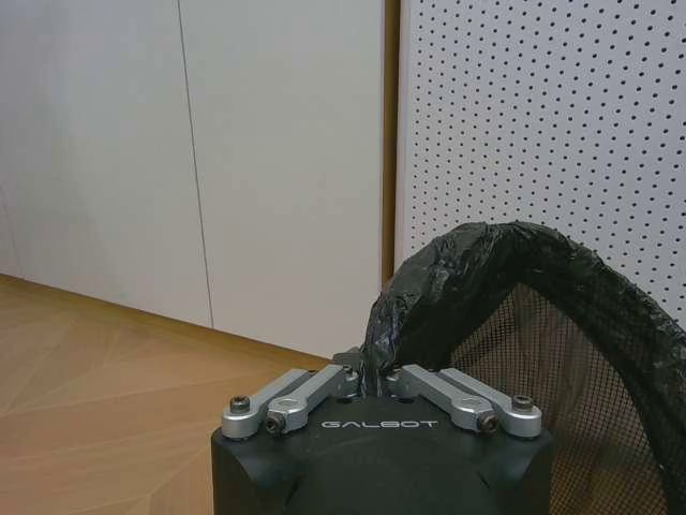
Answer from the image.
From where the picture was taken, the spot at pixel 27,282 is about 139.9 centimeters away.
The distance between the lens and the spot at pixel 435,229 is 66.3 centimeters.
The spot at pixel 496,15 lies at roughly 54.8 centimeters from the camera.
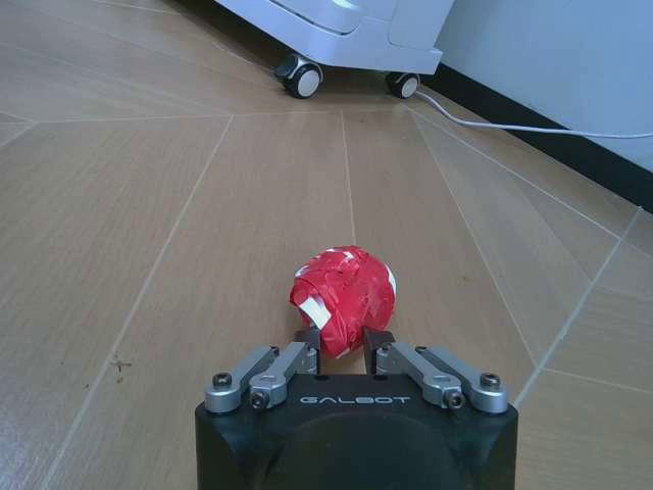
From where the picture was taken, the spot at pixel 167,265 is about 26.0 centimeters away.
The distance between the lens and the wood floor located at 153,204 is 30.2 centimeters.
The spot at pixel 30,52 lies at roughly 43.3 centimeters from the camera.
